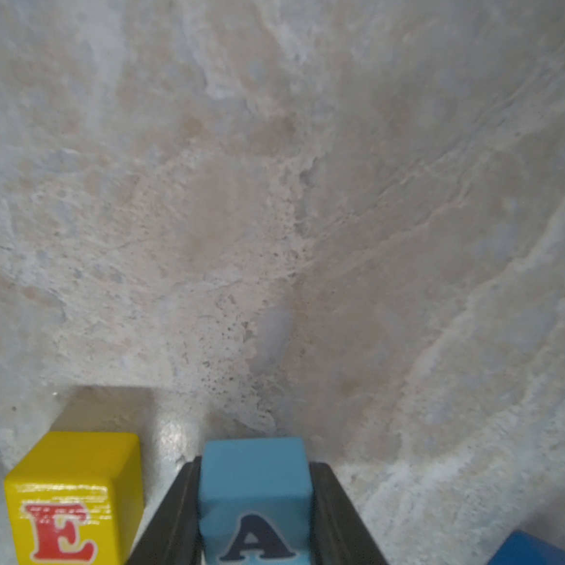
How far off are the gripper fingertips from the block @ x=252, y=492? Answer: 0.5 inches
